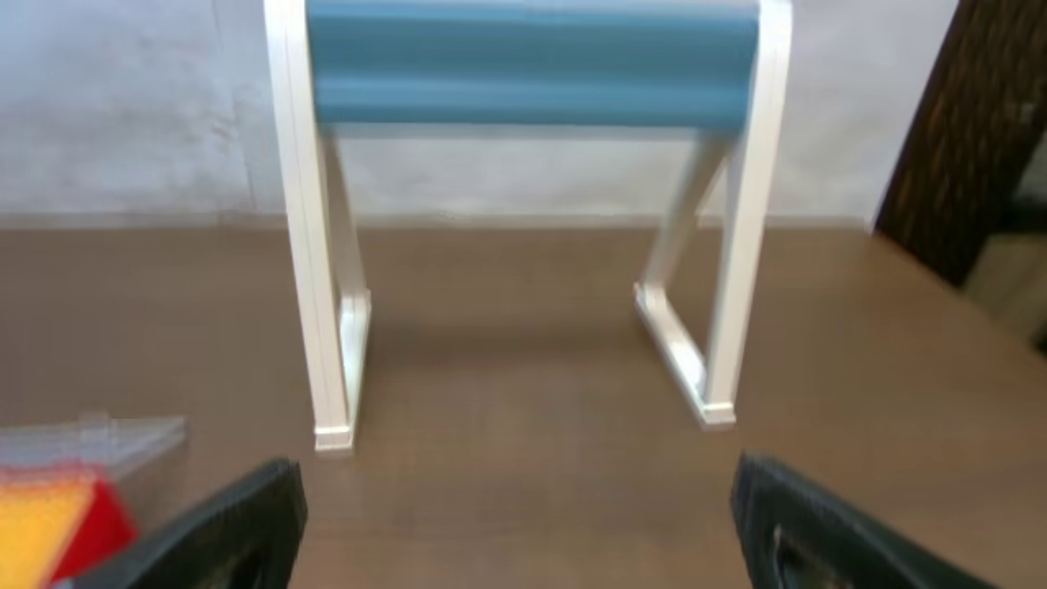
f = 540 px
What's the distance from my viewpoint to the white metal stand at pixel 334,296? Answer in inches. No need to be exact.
13
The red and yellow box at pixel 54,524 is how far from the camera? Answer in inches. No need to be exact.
10
